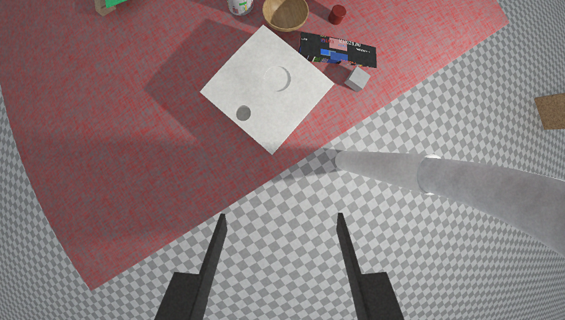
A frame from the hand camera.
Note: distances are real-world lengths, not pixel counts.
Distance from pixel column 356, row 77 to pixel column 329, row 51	75 mm
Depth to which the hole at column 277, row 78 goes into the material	3 mm
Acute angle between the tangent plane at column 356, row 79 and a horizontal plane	1 deg
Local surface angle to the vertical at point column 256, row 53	90 deg
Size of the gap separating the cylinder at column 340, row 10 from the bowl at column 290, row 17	48 mm
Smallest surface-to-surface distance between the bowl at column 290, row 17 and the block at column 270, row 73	18 mm
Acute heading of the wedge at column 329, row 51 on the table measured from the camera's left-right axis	2 deg
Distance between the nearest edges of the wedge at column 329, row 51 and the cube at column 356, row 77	12 mm
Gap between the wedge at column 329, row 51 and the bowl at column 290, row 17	11 mm
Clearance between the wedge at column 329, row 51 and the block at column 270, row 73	9 mm
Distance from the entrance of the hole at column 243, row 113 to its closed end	24 mm
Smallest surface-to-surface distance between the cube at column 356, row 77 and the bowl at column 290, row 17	134 mm
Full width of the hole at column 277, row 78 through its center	47 mm
